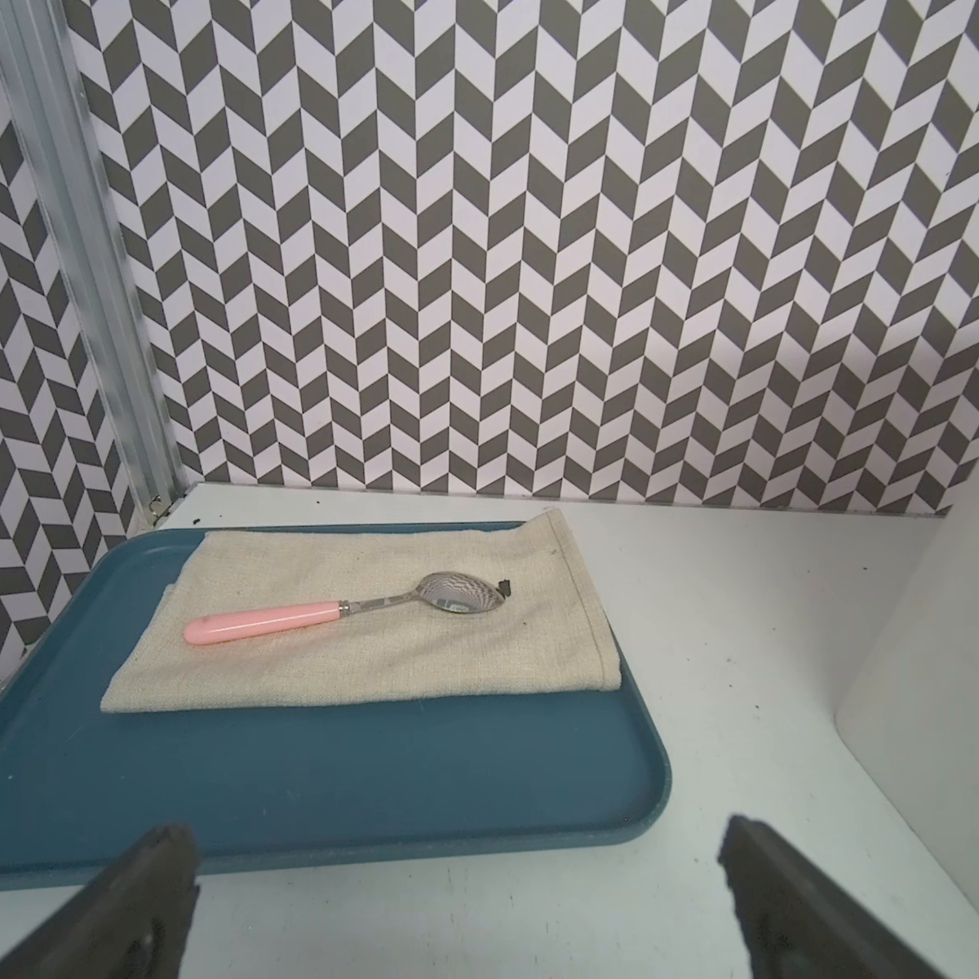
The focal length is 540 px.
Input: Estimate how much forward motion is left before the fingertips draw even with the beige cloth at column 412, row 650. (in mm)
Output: 171 mm along the approach axis.
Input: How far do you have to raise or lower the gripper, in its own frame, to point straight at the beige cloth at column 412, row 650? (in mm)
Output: Shift 104 mm down.
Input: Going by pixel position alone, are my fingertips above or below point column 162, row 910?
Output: The fingertips appear above point column 162, row 910 in the picture.
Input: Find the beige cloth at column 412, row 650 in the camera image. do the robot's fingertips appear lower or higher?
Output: In the camera image, the robot's fingertips appear lower than the beige cloth at column 412, row 650.
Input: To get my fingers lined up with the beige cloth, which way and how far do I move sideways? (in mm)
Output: I'd say 10 mm left.
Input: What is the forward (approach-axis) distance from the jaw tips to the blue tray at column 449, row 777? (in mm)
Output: 112 mm ahead.
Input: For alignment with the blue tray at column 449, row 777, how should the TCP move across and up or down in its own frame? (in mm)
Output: Move the gripper 8 mm right and 123 mm down.
